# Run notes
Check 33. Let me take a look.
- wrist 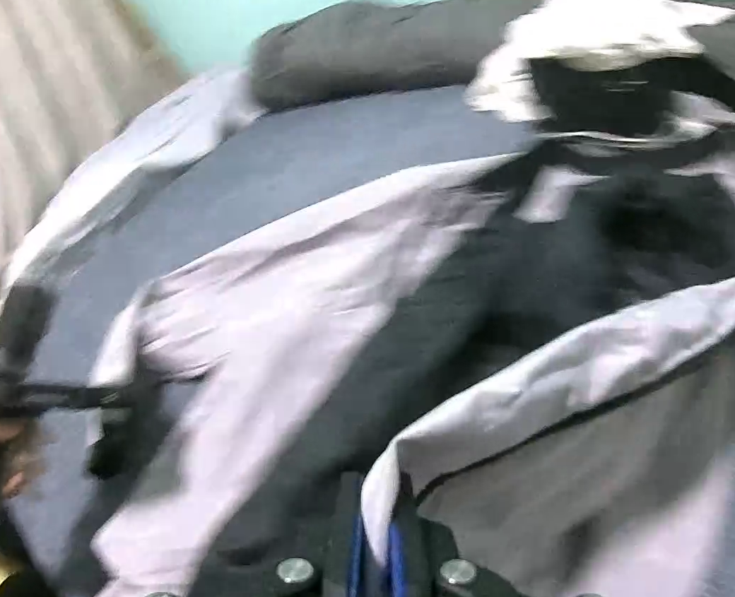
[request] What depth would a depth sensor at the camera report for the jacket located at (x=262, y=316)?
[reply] 17.9 in.
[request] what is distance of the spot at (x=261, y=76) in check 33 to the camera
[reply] 43.6 in.
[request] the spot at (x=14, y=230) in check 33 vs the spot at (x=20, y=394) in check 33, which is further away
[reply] The spot at (x=14, y=230) in check 33.
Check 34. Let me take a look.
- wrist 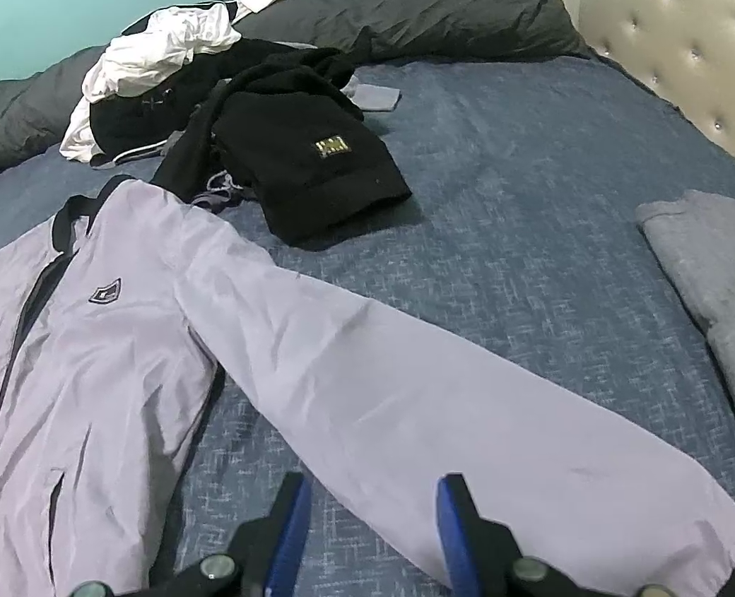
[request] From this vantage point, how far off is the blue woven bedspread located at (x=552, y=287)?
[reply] 14.1 in.
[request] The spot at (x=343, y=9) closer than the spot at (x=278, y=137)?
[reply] Nope.
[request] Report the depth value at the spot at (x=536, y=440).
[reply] 9.0 in.
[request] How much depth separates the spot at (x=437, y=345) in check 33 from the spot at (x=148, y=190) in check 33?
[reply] 28.0 in.
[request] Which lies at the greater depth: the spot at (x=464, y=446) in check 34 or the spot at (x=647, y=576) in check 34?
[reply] The spot at (x=464, y=446) in check 34.
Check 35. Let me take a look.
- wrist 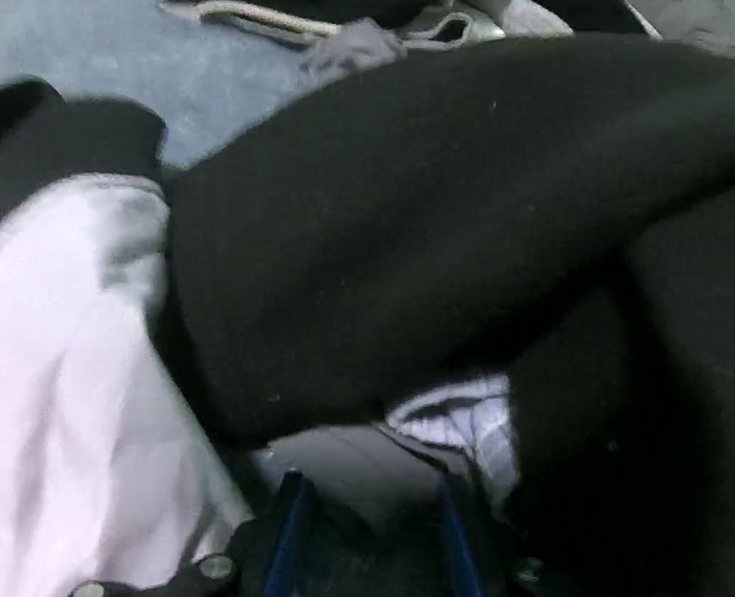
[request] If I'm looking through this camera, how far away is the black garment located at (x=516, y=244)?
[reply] 3.2 in.
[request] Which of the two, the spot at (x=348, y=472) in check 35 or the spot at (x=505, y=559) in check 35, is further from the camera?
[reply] The spot at (x=348, y=472) in check 35.
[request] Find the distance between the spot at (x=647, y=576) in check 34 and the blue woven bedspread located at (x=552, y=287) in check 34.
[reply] 10.0 in.
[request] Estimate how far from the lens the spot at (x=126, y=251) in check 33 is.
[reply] 33.9 in.
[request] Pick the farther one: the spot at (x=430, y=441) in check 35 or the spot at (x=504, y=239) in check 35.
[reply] The spot at (x=430, y=441) in check 35.
